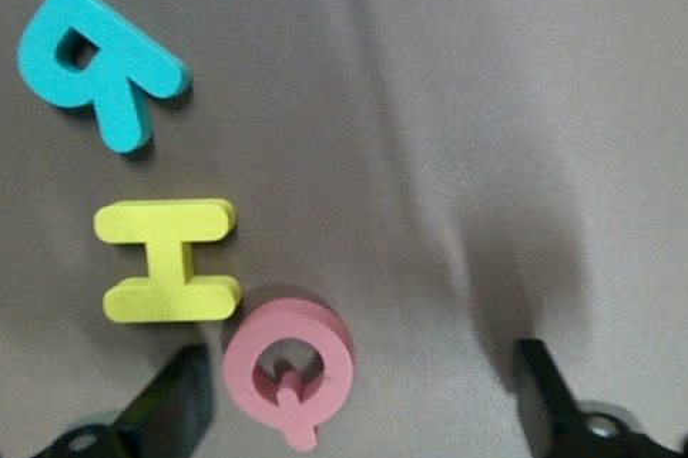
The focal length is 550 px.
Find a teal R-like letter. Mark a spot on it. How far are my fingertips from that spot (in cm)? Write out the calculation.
Where the fingertips would meet: at (365, 351), depth ≈ 16.4 cm
Teal R-like letter: at (128, 67), depth ≈ 12.4 cm
Forward = object depth - fingertip depth = 12.4 - 16.4 = -4.0 cm
Right of the fingertips ≈ -5.1 cm
Down from the fingertips ≈ -7.9 cm
Distance = √(forward² + right² + down²) = √((-4.0)² + (-5.1)² + (-7.9)²) = 10.2 cm
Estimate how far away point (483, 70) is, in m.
0.136
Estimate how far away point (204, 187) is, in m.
0.138
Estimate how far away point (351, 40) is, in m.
0.134
